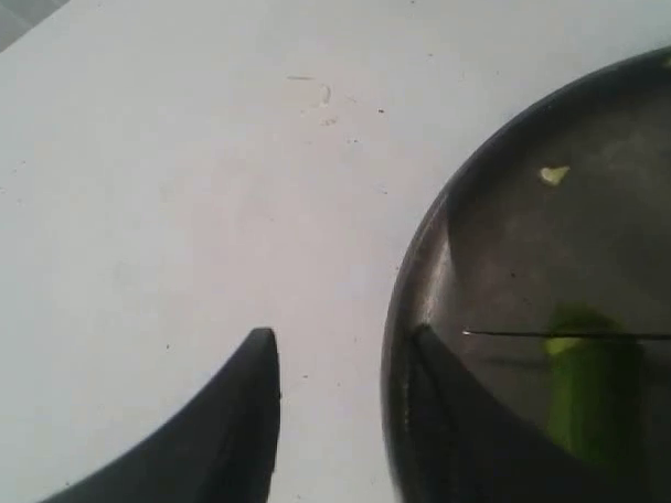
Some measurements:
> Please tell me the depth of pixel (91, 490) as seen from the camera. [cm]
6.4 centimeters
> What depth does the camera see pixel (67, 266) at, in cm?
30.2 centimeters
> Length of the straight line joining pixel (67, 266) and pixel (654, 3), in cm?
31.9 centimeters
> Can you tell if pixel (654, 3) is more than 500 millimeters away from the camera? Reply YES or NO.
NO
